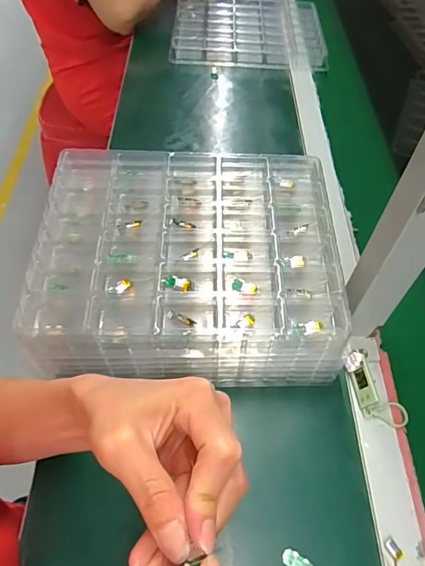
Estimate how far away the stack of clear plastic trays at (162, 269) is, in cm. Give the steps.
Edge pixels: (15, 319), (350, 319)
Physical size ≈ 36.6 cm
Apparent size = 350 − 15 = 335 px
Focal length ≈ 430 px
Distance from the camera = focal length × physical size / apparent size = 430 × 36.6 / 335 = 47.0 cm
